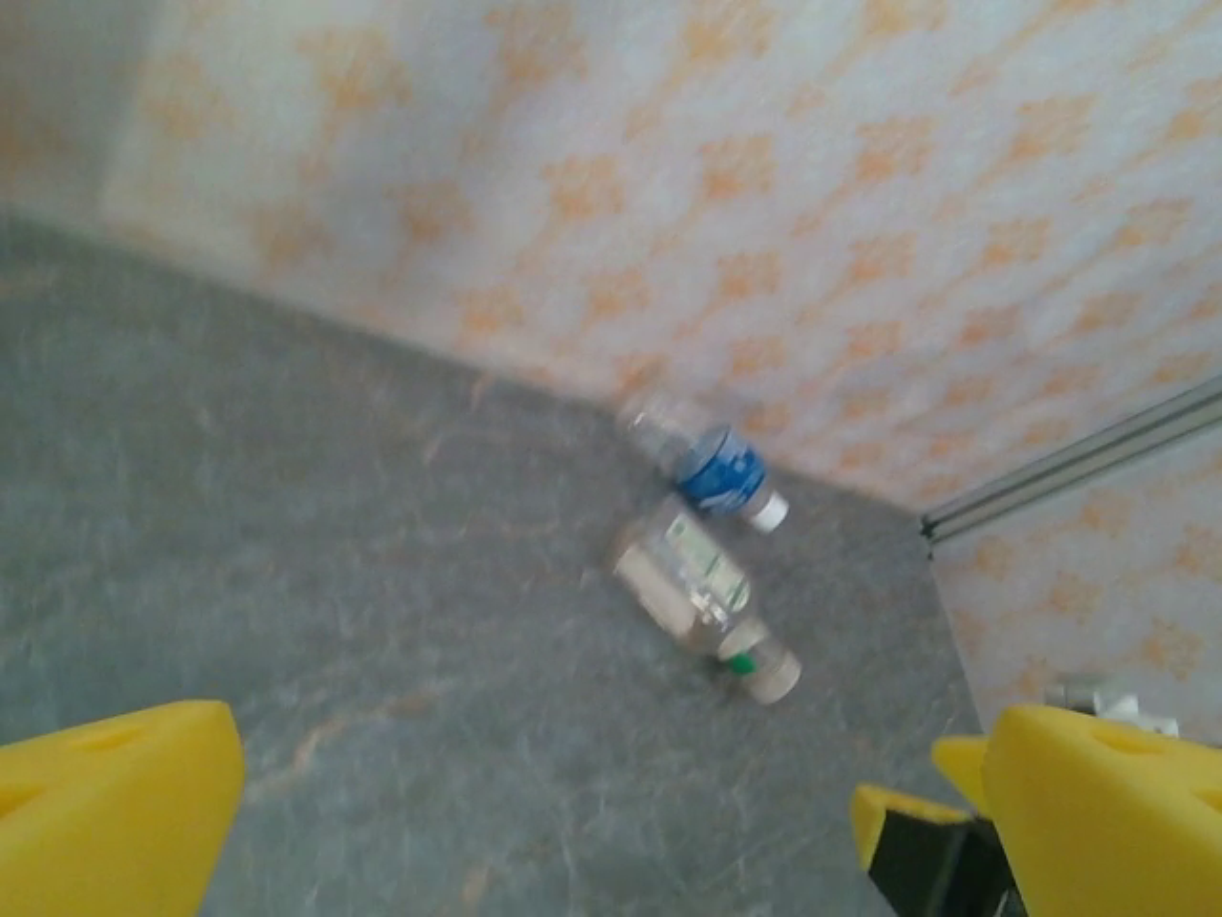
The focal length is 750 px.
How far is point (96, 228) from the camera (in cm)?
43.3
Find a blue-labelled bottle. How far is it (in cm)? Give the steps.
Pixel: (697, 449)
Edges: (639, 392), (774, 527)
Apparent span = sqrt((774 - 639)^2 + (527 - 392)^2) = 191 px
Real span: about 15.9 cm
Distance = focal length * real span / apparent span = 750 * 15.9 / 191 = 62.4 cm
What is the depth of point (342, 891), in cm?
35.3
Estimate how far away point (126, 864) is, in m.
0.074
